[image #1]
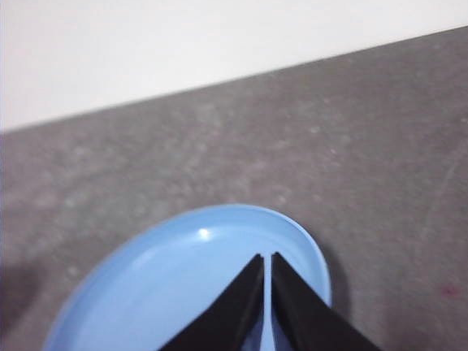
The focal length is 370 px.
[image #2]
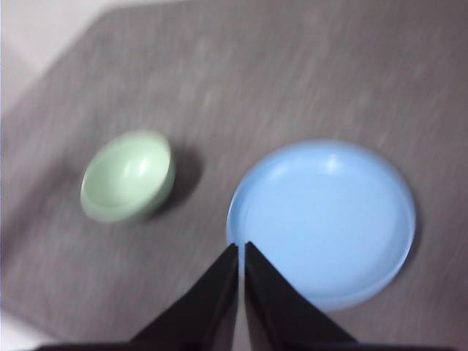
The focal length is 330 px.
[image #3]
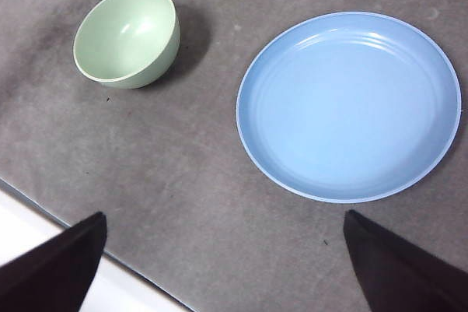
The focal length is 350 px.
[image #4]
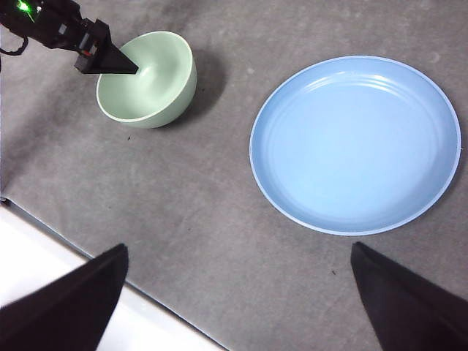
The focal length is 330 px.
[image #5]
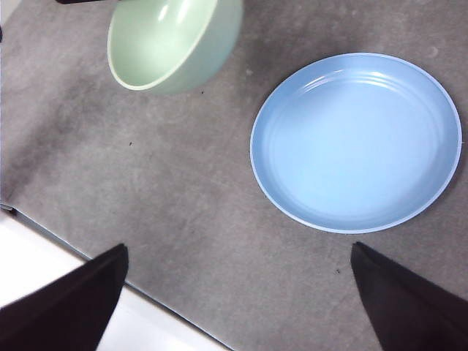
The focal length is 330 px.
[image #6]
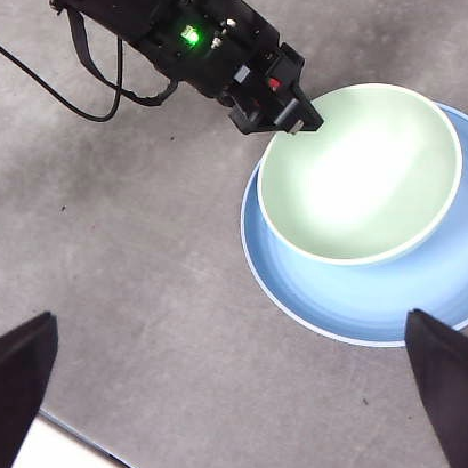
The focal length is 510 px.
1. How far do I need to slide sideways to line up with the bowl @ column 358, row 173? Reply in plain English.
The TCP must translate sideways to align with the bowl @ column 358, row 173, by 9.8cm to the right.
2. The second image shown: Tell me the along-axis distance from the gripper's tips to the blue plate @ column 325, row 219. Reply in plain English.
The axial distance from the jaws to the blue plate @ column 325, row 219 is 23.4cm.
